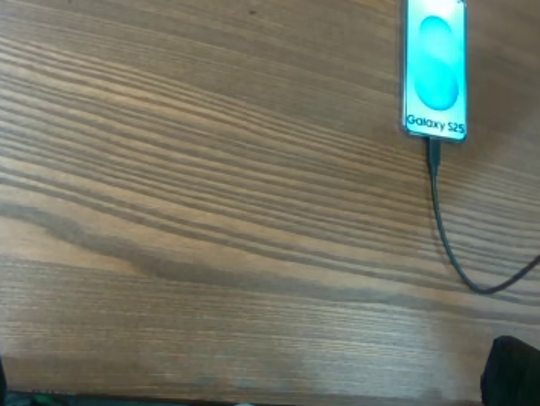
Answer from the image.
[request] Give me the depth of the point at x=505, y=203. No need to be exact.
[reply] around 491 millimetres
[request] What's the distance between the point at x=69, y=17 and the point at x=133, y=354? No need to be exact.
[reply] around 248 millimetres
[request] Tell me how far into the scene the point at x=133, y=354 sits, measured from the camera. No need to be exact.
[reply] around 349 millimetres
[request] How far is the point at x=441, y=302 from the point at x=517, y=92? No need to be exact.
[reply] around 233 millimetres
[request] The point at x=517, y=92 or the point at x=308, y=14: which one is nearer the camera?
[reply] the point at x=308, y=14
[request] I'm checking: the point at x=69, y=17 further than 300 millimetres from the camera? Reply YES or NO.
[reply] YES
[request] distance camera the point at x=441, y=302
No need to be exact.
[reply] around 451 millimetres
